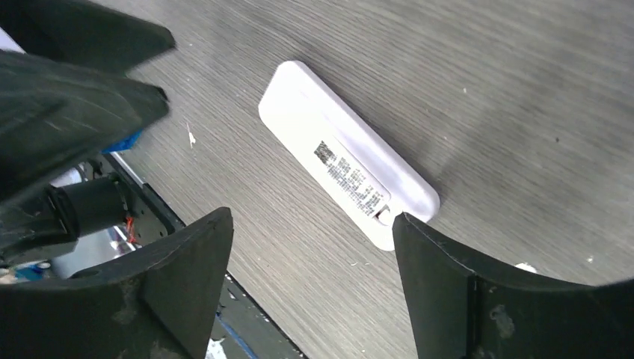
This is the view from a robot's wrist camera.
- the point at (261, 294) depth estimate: 11.9 inches
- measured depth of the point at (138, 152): 14.7 inches
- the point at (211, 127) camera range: 11.2 inches
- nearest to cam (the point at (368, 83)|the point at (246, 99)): the point at (368, 83)
